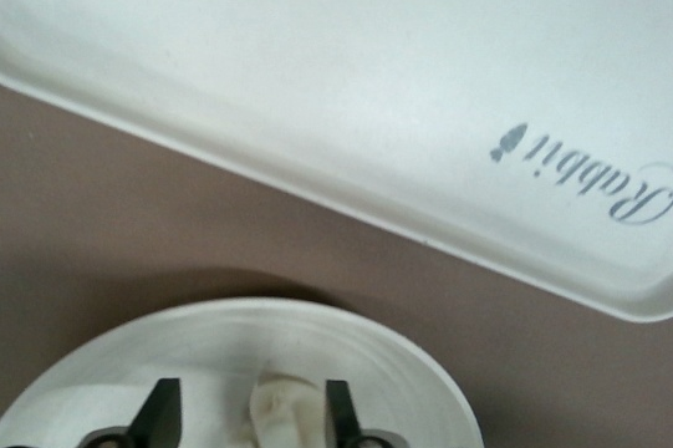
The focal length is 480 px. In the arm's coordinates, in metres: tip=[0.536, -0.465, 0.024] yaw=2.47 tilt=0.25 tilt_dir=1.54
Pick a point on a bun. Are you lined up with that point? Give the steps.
Bun: pixel (285, 436)
Going straight down, the gripper lands at: (249, 413)
Offset right in the image: about 0.012 m
Offset up in the image: about -0.005 m
Image right, in the arm's axes = (cos(yaw), sin(yaw)) = (cos(2.47), sin(2.47)) = (-0.783, 0.622)
Image up, in the arm's axes = (-sin(yaw), cos(yaw)) = (-0.622, -0.783)
Move = offset right * image right + offset up * image up = 0.012 * (-0.783, 0.622) + (-0.005) * (-0.622, -0.783) = (-0.006, 0.011) m
Goal = tip + move = (0.536, -0.465) + (-0.006, 0.011) = (0.530, -0.454) m
Distance to move = sqrt((-0.006)^2 + 0.011^2) = 0.013 m
Lined up (within 0.02 m)? 0.013 < 0.02, so yes
